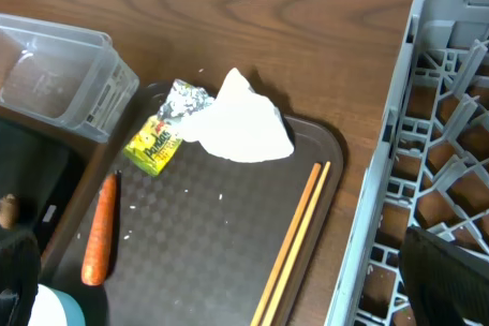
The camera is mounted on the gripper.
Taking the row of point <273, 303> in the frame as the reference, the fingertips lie above it.
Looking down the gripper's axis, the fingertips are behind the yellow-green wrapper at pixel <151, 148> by 330 millimeters.
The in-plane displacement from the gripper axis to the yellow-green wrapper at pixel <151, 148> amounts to 95 millimeters to the left and 137 millimeters down.
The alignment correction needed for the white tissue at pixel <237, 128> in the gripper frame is 15 millimeters to the right and 94 millimeters down.
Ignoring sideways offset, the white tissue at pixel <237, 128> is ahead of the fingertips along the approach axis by 299 millimeters.
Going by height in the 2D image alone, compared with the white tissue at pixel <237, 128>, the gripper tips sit lower.
